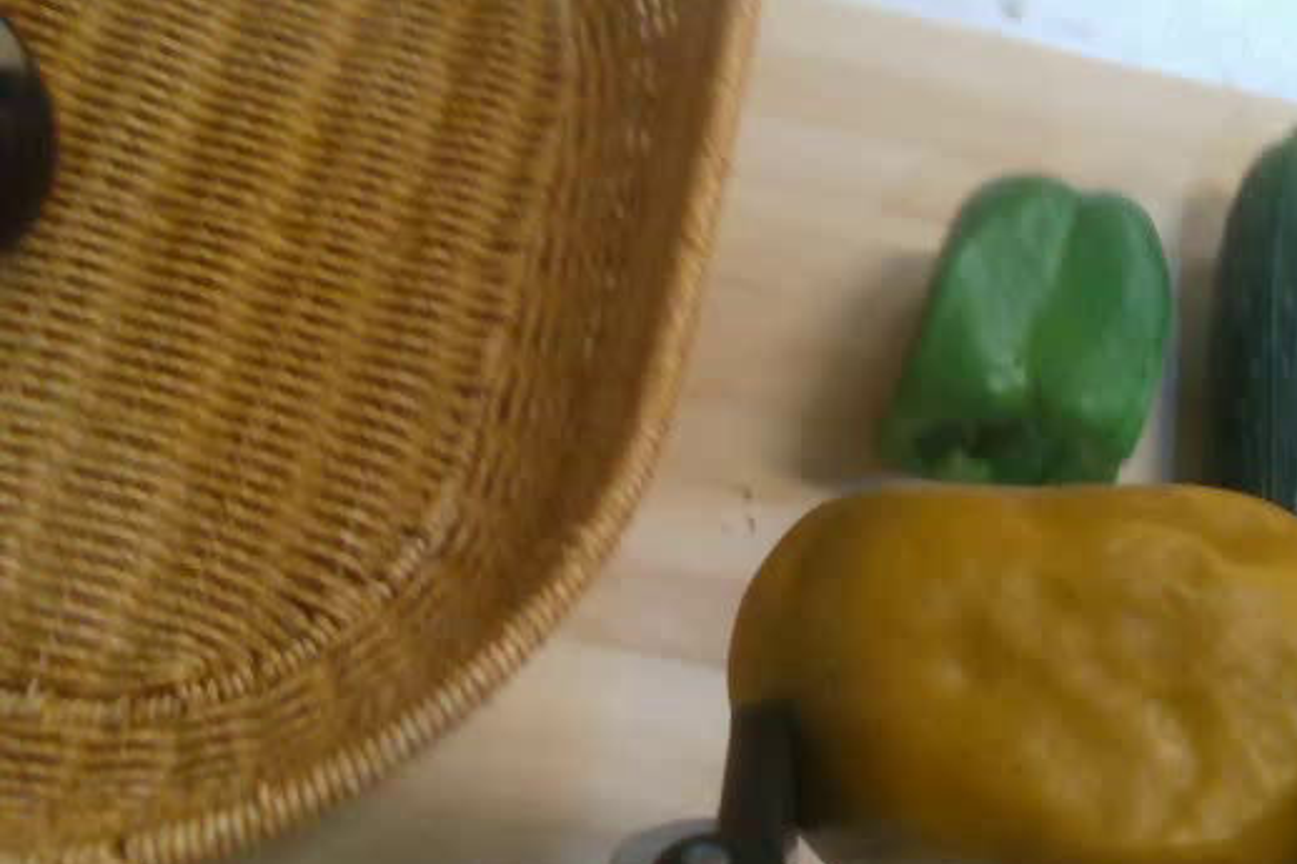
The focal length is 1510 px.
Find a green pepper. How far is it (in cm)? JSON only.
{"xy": [1032, 371], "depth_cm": 36.8}
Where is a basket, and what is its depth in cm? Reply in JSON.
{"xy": [346, 296], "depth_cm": 39.2}
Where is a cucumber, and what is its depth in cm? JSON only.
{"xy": [1288, 261], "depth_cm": 40.9}
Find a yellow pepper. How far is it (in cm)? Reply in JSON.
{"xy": [1077, 699], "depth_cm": 16.4}
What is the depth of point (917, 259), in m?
0.438
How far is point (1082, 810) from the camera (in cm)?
15.9
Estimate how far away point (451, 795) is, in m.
0.361
